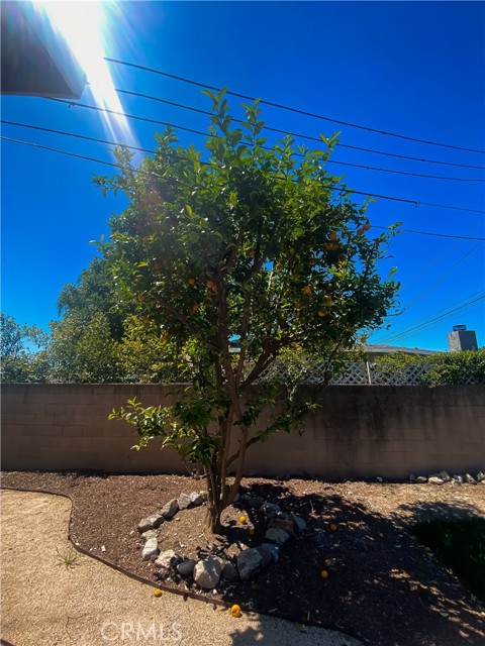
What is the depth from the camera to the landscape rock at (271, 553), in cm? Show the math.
Edge pixels: (262, 543), (275, 563)
Real size across the line of sight ≈ 20.6 cm
Apparent size = √((275 - 262)² + (563 - 543)²) = 24 px
Focal length ≈ 360 px
Distance from the camera = focal length × real size / apparent size = 360 × 20.6 / 24 = 309.0 cm
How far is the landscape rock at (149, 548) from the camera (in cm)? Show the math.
Edge pixels: (150, 538), (150, 560)
Real size across the line of sight ≈ 19.8 cm
Apparent size = 560 - 538 = 22 px
Distance from the camera = focal length × real size / apparent size = 360 × 19.8 / 22 = 324.0 cm
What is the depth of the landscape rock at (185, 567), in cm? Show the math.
Edge pixels: (176, 568), (194, 568)
Real size across the line of sight ≈ 15.1 cm
Apparent size = 194 - 176 = 18 px
Distance from the camera = focal length × real size / apparent size = 360 × 15.1 / 18 = 302.0 cm
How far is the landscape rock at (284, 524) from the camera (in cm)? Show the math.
Edge pixels: (268, 521), (297, 530)
Real size across the line of sight ≈ 30.2 cm
Apparent size = √((297 - 268)² + (530 - 521)²) = 30 px
Distance from the camera = focal length × real size / apparent size = 360 × 30.2 / 30 = 362.4 cm
